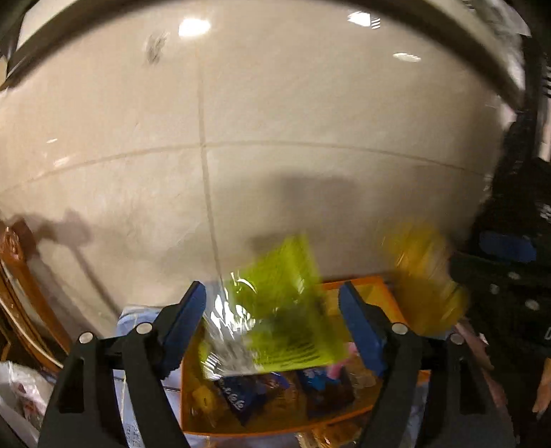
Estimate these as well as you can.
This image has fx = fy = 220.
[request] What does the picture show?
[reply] Two dark gripper fingers are near a shiny yellow-green package above an orange box of packaged items, with a pale, glossy curved surface behind.
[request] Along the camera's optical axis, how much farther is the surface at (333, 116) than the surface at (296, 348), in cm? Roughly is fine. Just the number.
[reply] 13
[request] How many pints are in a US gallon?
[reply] 8 pints
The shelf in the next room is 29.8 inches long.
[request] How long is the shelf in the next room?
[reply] 29.8 inches
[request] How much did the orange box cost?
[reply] I can't tell its price from a photo.
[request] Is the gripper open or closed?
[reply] The gripper is open, with a gap between its fingers.
